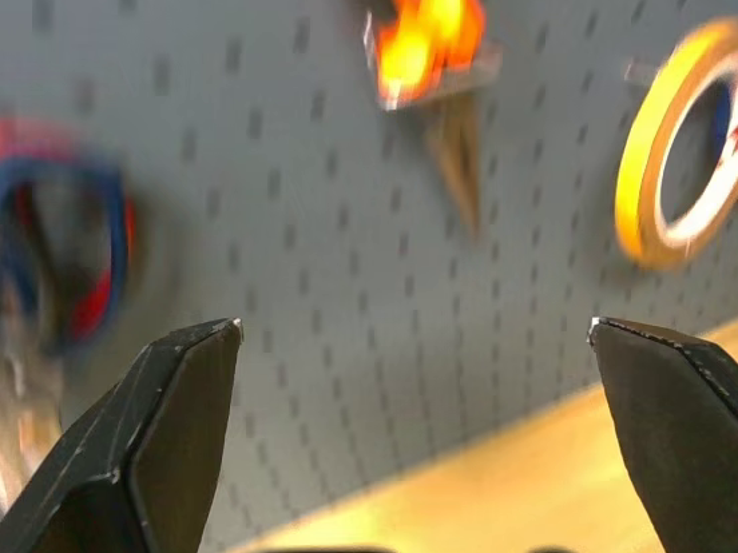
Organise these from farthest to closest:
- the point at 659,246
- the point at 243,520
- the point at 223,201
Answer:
the point at 243,520, the point at 659,246, the point at 223,201

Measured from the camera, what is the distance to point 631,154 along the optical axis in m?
0.209

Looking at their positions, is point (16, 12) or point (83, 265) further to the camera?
point (83, 265)

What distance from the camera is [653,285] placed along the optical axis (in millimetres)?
310

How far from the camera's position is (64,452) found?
6.4cm

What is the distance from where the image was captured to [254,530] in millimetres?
305

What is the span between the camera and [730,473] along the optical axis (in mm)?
67

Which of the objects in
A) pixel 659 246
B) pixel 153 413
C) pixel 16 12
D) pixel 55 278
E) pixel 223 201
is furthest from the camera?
pixel 659 246

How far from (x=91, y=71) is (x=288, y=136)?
0.205 ft

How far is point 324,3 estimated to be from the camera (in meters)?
0.168

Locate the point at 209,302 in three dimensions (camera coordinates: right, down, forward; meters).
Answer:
(-0.064, 0.011, 0.211)

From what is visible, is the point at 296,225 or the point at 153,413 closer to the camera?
the point at 153,413

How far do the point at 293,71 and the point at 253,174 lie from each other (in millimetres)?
38

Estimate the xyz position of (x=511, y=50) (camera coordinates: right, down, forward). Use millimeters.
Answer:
(52, -84, 196)

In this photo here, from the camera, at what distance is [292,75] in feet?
0.581

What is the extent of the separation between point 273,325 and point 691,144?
0.214 meters

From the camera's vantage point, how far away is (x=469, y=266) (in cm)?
24.9

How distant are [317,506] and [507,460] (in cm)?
12.2

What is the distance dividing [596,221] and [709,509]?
0.692ft

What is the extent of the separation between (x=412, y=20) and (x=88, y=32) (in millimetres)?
96

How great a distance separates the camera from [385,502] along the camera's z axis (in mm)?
319

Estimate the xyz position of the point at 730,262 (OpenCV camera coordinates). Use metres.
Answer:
(0.227, -0.009, 0.328)

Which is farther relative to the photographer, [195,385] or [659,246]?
[659,246]
